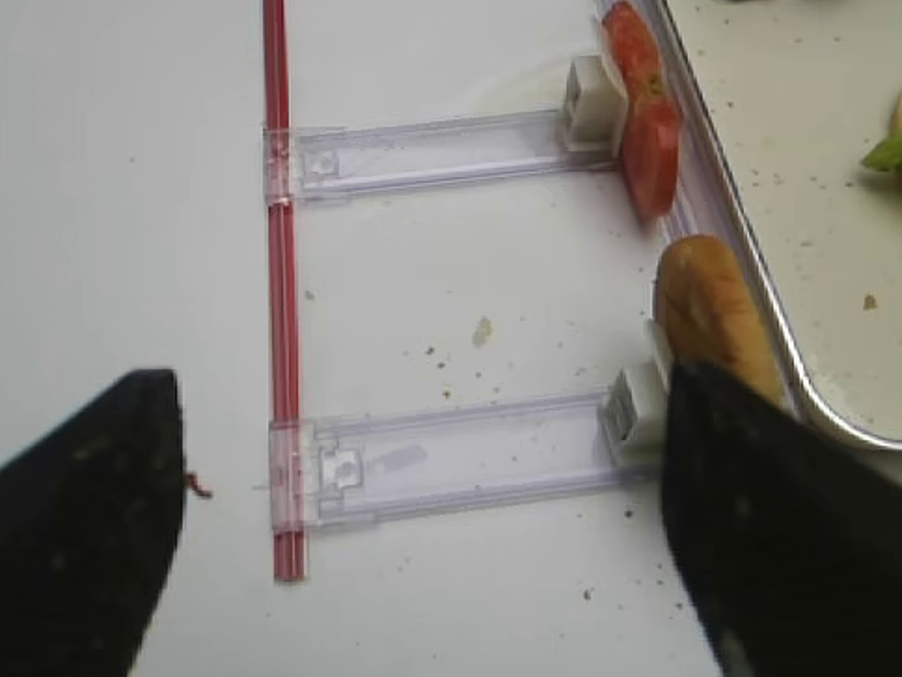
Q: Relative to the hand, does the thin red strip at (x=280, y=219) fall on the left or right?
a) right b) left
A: b
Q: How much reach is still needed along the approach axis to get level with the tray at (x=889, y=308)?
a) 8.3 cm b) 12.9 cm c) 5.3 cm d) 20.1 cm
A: d
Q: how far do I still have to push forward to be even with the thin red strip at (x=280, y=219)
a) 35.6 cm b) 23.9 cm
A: b
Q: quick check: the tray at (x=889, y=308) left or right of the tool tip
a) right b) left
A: a
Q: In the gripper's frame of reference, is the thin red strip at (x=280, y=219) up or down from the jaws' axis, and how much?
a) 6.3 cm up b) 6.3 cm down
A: b
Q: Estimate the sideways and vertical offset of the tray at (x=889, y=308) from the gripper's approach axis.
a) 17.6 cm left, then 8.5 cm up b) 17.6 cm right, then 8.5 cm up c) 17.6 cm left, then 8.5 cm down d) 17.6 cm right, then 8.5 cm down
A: d
